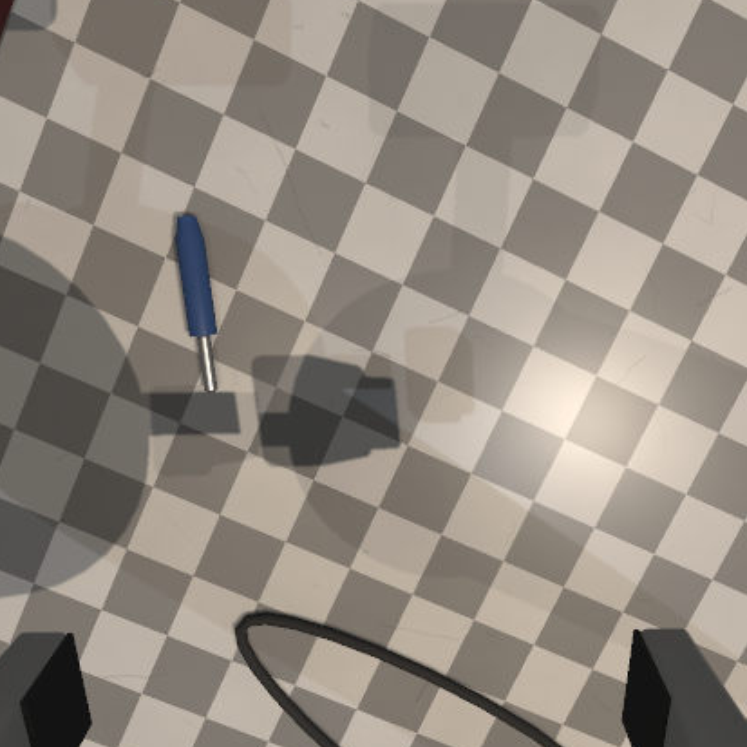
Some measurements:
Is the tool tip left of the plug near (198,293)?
nope
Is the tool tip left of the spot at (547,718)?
yep
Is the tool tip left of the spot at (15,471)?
nope
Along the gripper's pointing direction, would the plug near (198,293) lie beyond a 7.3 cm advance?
yep
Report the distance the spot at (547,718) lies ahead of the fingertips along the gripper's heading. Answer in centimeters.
9.9 cm more.
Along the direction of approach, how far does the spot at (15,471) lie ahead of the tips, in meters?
Around 0.110 m to go.
